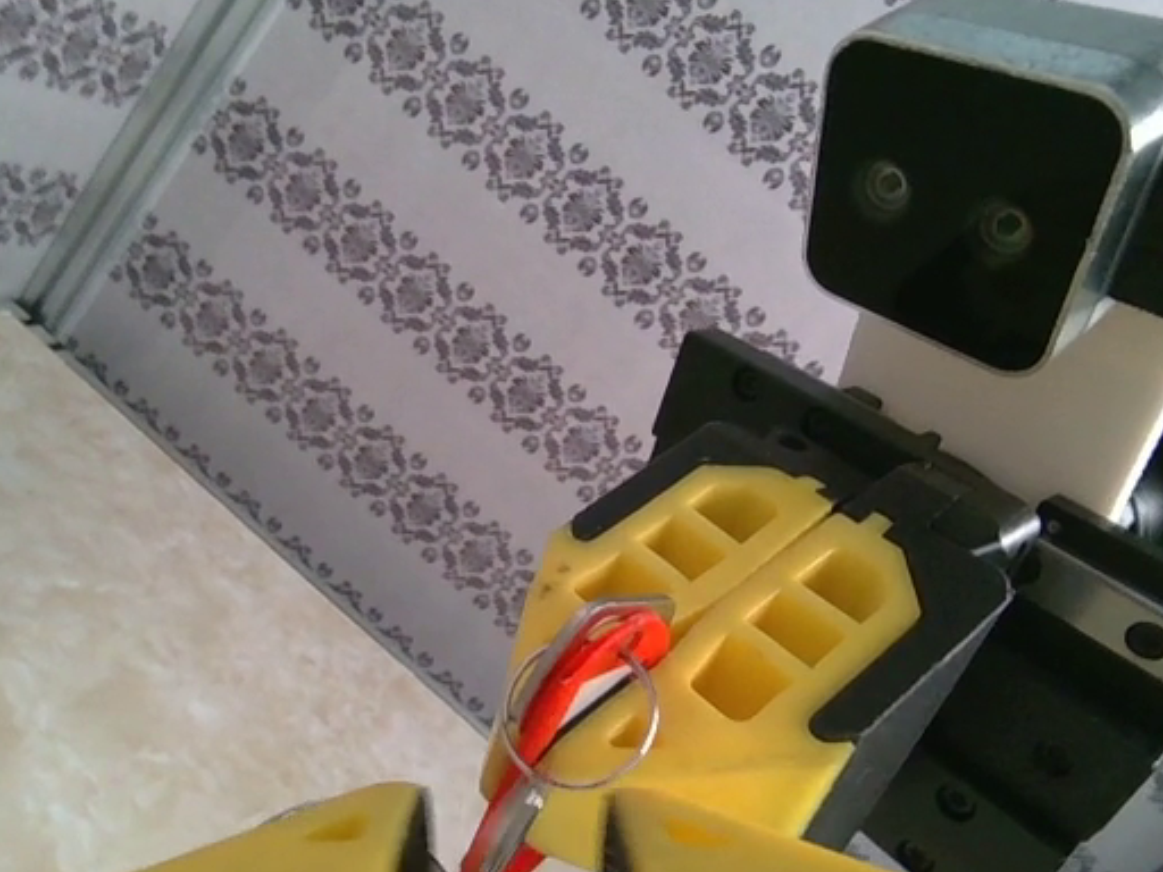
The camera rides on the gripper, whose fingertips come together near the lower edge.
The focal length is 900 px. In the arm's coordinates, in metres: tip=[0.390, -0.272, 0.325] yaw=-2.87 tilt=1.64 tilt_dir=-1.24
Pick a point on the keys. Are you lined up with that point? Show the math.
Keys: at (589, 652)
Where the gripper would land, going straight down: below the picture
Gap right in the picture ≈ 0.000 m
Gap up in the picture ≈ 0.018 m
Picture right, in the arm's axes = (cos(yaw), sin(yaw)) = (cos(-2.87), sin(-2.87)) = (-0.963, -0.268)
Picture up, in the arm's axes = (-sin(yaw), cos(yaw)) = (0.268, -0.963)
Move = gap right × picture right + gap up × picture up = 0.000 × (-0.963, -0.268) + 0.018 × (0.268, -0.963) = (0.005, -0.017) m
Goal = tip + move = (0.390, -0.272) + (0.005, -0.017) = (0.395, -0.289) m
Length of the move = √(0.005² + (-0.017)²) = 0.018 m
Lined up (within 0.02 m)? 0.018 < 0.02, so yes
